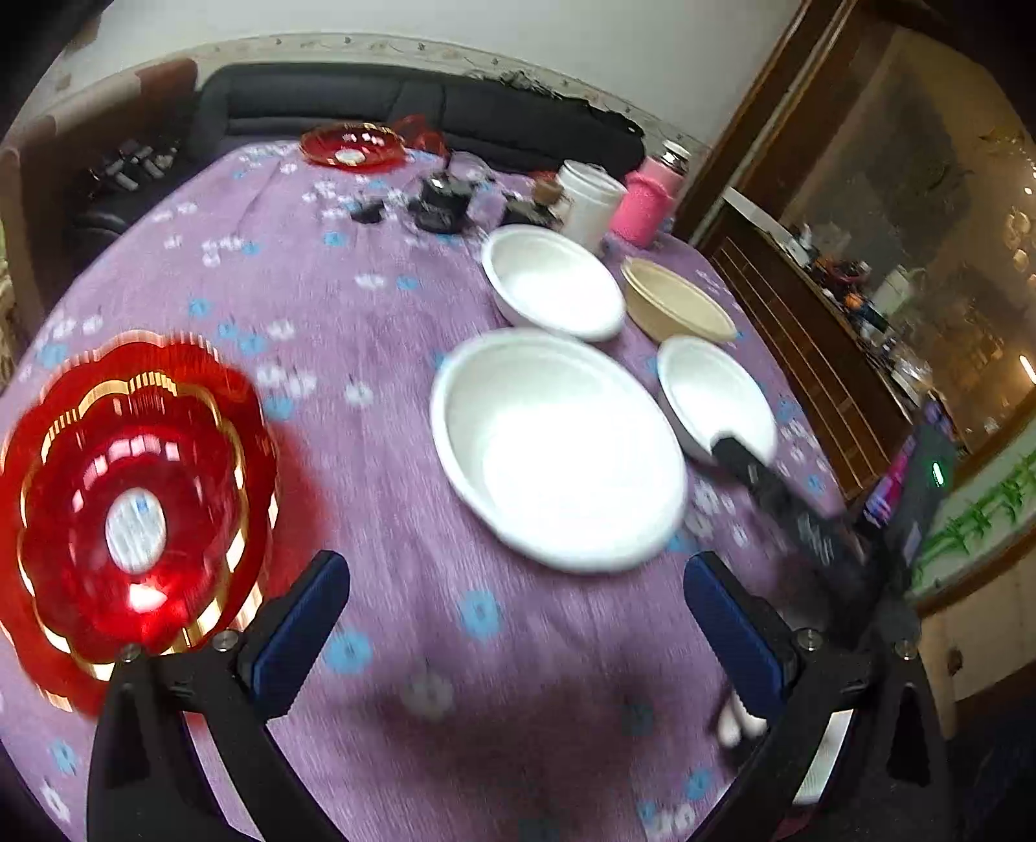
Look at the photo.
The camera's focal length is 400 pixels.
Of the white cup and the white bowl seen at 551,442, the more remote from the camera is the white cup.
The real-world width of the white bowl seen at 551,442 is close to 155mm.
